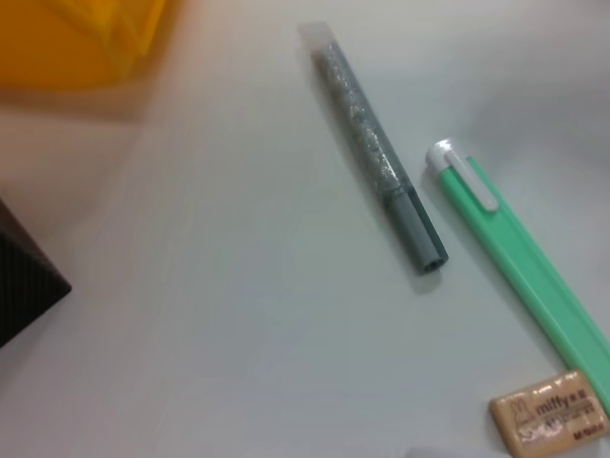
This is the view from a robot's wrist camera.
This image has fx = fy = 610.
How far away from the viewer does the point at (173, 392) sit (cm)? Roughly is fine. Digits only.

23

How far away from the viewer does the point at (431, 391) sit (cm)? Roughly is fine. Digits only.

22

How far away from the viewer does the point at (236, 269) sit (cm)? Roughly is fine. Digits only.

25

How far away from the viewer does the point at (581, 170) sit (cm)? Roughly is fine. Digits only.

26

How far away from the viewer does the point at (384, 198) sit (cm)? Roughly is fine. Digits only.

25

